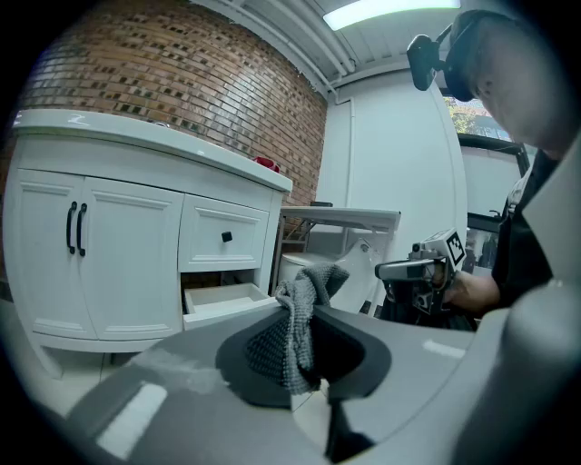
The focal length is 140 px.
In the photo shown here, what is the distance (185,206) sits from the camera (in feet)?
1.045

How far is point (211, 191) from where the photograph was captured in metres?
0.366

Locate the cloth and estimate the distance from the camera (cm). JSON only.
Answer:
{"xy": [295, 328], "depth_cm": 8.6}

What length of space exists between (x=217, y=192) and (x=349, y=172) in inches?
51.88

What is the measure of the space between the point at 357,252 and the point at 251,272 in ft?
1.756

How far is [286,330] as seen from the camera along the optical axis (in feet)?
0.281

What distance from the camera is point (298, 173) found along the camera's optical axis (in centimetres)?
128.3

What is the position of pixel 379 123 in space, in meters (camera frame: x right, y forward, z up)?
(0.948, 1.114, 1.249)

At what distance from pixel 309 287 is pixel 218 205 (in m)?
0.395

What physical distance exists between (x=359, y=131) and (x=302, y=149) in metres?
0.714

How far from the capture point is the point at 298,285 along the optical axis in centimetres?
10.5

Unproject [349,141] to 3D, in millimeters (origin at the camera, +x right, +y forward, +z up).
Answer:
(637, 1299, 1064)

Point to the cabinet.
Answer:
(110, 246)

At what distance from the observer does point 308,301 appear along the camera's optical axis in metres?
0.098

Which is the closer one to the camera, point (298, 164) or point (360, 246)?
point (360, 246)

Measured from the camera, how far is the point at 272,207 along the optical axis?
0.543 meters

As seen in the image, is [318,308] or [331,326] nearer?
[331,326]

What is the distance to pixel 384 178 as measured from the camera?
109.6 centimetres

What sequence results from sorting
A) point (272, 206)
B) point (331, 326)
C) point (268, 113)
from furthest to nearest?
point (268, 113) → point (272, 206) → point (331, 326)
